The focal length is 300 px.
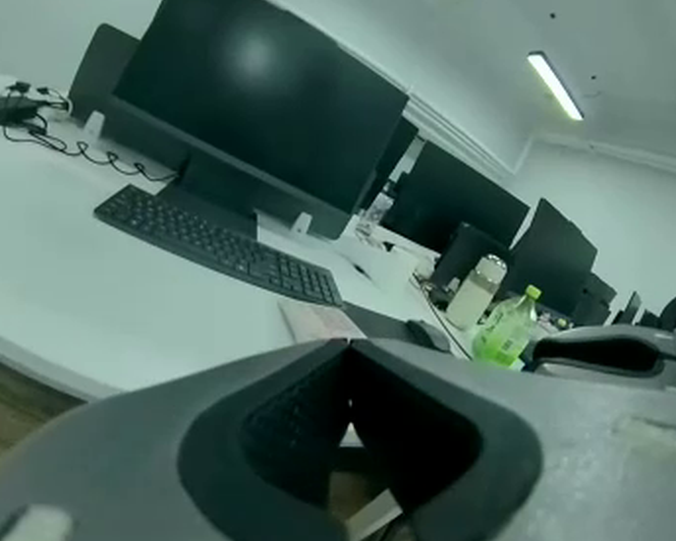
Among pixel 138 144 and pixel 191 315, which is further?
pixel 138 144

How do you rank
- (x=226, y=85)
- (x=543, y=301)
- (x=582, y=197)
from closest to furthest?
(x=226, y=85) < (x=543, y=301) < (x=582, y=197)

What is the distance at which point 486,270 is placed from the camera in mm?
722

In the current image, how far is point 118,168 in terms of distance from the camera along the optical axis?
0.488 m

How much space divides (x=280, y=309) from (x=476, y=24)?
3683mm

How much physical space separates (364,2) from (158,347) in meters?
3.563

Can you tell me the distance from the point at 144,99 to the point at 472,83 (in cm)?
381.4

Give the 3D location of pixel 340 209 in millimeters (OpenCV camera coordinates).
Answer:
(6, -127, 617)

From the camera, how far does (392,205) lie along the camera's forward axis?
3.631 ft

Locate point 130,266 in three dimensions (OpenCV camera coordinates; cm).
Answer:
(-24.6, 0.6, 32.0)

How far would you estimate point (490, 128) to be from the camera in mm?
3305

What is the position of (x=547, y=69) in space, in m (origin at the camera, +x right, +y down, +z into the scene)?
(2.005, -1.759, 1.987)

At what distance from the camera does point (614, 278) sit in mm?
2486

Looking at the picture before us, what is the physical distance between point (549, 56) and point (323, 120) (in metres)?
3.517

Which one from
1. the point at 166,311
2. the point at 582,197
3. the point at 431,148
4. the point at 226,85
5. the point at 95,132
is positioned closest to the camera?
the point at 166,311

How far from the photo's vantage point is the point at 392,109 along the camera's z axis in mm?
559

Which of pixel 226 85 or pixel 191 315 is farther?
pixel 226 85

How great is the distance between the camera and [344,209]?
619 mm

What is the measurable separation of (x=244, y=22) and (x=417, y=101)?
10.200 feet

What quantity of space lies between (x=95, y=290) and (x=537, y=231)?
996 millimetres

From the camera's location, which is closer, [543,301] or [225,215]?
[225,215]

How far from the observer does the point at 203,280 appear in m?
0.387

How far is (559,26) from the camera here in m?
1.812
